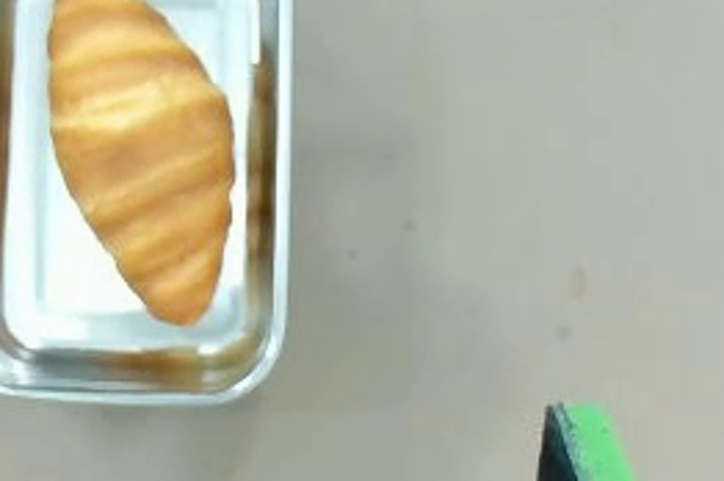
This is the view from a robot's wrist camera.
Operator: If someone slid the container at (42, 319) over to the croissant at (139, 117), would it travel up or down in the frame?
Robot: up
Operator: To place the croissant at the horizontal centre of the image, should we move it left or right?
Robot: right
Operator: In this gripper camera view, is the croissant narrow enough to fit between fingers that open to 1 inch? Write 1 for yes and 0 for no.
Robot: 0
